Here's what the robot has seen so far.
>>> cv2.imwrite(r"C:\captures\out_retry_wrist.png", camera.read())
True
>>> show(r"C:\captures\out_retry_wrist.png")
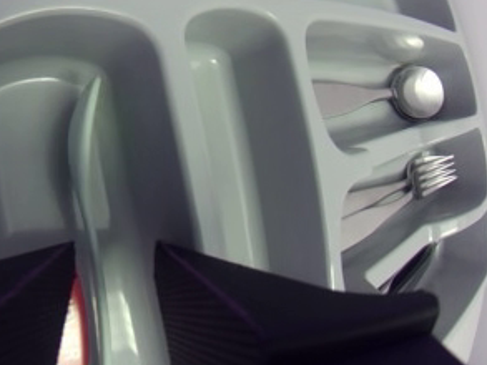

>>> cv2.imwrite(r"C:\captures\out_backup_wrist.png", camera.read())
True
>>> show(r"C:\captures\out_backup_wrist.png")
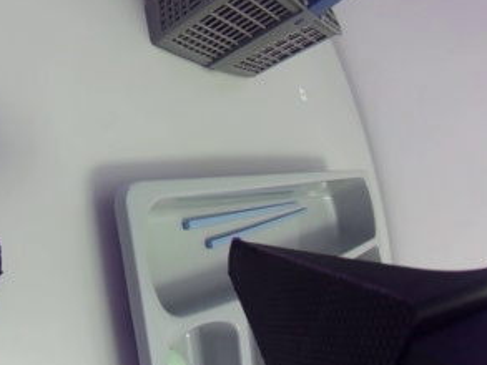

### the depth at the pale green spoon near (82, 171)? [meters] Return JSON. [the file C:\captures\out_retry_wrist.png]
{"answer_m": 0.108}

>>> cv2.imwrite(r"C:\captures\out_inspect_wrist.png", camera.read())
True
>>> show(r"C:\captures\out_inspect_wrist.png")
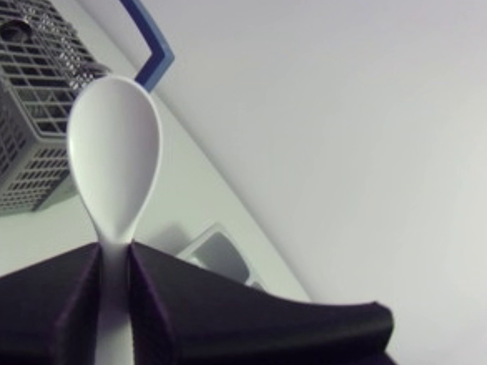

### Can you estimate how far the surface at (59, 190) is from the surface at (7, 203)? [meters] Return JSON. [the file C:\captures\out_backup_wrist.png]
{"answer_m": 0.034}

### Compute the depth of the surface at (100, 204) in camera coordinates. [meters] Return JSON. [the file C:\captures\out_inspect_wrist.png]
{"answer_m": 0.096}

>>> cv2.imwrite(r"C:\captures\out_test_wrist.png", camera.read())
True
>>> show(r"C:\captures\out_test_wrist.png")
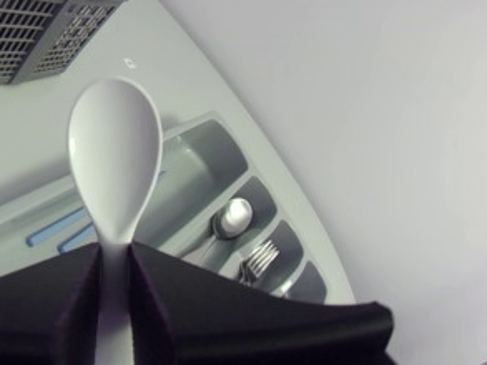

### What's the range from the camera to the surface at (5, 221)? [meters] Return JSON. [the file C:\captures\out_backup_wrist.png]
{"answer_m": 0.170}

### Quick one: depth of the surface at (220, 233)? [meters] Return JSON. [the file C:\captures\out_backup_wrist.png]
{"answer_m": 0.306}

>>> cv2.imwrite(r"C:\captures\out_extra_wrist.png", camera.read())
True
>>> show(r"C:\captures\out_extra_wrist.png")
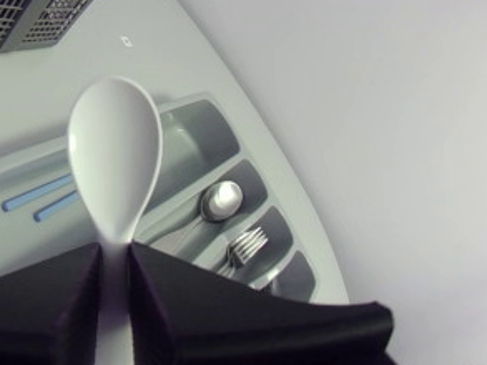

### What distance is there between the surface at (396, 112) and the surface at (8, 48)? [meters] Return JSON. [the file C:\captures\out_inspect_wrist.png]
{"answer_m": 0.645}

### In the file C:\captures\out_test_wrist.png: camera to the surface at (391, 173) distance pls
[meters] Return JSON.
{"answer_m": 0.699}

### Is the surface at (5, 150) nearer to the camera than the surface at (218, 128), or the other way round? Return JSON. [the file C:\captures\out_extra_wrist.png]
{"answer": "surface at (5, 150)"}

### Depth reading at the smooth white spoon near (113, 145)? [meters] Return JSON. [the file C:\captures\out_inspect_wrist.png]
{"answer_m": 0.097}

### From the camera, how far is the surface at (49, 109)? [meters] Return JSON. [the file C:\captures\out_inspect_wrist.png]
{"answer_m": 0.255}

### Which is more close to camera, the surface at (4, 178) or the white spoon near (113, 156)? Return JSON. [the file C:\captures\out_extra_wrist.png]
{"answer": "white spoon near (113, 156)"}

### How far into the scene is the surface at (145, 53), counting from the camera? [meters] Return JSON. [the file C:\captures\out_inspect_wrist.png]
{"answer_m": 0.777}

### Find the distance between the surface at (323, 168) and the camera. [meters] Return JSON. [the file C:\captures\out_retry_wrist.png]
{"answer_m": 0.135}

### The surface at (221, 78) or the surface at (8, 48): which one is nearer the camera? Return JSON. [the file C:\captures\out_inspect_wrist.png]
{"answer": "surface at (8, 48)"}

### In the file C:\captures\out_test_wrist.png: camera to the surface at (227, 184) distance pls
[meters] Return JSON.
{"answer_m": 0.445}

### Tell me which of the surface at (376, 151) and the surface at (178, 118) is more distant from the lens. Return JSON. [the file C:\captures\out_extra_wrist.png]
{"answer": "surface at (376, 151)"}

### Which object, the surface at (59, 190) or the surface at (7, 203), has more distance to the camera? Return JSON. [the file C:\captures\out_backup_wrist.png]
{"answer": "surface at (59, 190)"}

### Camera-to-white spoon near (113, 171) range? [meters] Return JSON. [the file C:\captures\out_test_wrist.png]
{"answer_m": 0.097}

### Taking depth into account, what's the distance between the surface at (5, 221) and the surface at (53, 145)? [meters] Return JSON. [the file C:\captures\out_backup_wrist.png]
{"answer_m": 0.058}

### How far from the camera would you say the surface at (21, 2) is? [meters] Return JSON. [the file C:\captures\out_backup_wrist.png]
{"answer_m": 0.204}

